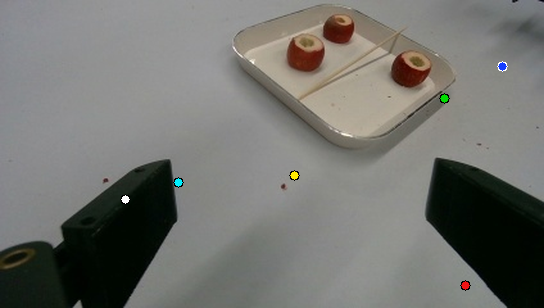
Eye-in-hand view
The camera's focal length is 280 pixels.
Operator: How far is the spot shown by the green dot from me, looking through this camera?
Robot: 0.238 metres
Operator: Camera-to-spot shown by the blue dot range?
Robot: 0.283 metres
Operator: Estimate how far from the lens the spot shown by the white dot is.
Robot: 0.068 metres
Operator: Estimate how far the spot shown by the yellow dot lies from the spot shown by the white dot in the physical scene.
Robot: 0.116 metres
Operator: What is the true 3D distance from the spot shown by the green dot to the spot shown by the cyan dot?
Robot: 0.226 metres
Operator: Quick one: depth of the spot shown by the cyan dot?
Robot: 0.162 metres
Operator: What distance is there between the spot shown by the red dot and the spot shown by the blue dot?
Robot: 0.252 metres
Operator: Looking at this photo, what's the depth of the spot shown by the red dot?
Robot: 0.141 metres
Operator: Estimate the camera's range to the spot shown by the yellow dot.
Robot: 0.173 metres
